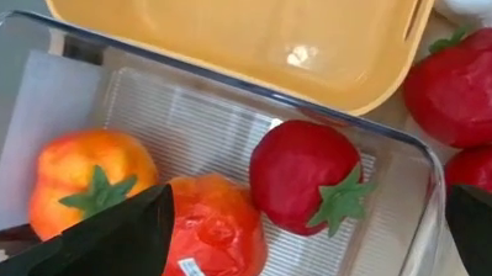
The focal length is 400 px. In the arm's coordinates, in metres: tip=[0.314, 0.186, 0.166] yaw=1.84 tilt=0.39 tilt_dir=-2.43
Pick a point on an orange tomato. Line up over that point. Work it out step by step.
Orange tomato: at (85, 182)
Where the gripper would land: (328, 172)
Offset right in the image ≈ -0.138 m
Offset up in the image ≈ -0.008 m
Image right, in the arm's axes = (cos(yaw), sin(yaw)) = (cos(1.84), sin(1.84)) = (-0.266, 0.964)
Image up, in the arm's axes = (-sin(yaw), cos(yaw)) = (-0.964, -0.266)
Move = offset right · image right + offset up · image up = -0.138 · (-0.266, 0.964) + (-0.008) · (-0.964, -0.266) = (0.044, -0.131) m
Goal = tip + move = (0.314, 0.186) + (0.044, -0.131) = (0.358, 0.055) m
Distance to move = √(0.044² + (-0.131)²) = 0.138 m
Lined up before the move (within 0.02 m)? 0.138 ≥ 0.02, so no
